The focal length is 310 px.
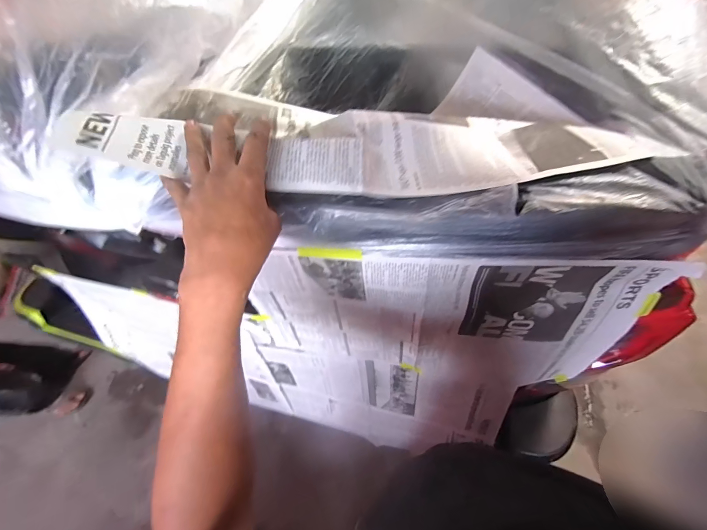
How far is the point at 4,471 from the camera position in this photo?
1338 mm

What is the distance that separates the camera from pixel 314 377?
749 millimetres

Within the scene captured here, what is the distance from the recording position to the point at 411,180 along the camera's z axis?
0.327 meters

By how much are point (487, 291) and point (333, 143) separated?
0.263 m

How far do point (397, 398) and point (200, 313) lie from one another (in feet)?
1.811

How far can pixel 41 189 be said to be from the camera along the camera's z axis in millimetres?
374

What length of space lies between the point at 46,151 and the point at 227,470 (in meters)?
0.381

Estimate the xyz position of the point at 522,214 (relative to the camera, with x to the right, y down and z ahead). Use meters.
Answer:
(0.164, -0.049, 0.303)

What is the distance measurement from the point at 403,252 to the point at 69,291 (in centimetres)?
91.5

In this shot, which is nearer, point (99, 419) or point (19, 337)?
point (19, 337)

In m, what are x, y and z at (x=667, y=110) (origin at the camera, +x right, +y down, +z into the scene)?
(0.325, -0.159, 0.323)

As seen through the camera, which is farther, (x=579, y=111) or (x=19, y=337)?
(x=19, y=337)

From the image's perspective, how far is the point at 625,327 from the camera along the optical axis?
42.7 centimetres

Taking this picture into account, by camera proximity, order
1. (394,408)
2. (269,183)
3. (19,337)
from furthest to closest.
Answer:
1. (19,337)
2. (394,408)
3. (269,183)

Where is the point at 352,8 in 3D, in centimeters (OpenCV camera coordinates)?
(-0.2, -51.6, 62.7)

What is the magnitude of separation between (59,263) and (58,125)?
881mm

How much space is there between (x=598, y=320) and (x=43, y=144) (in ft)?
2.304

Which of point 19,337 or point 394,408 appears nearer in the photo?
point 394,408

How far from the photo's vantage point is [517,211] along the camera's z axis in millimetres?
300

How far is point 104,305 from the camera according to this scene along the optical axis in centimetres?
86.1

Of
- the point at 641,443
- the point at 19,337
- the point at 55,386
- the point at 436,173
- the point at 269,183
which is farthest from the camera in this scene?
the point at 55,386

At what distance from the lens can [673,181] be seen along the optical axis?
0.967 feet

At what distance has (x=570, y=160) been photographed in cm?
31.7
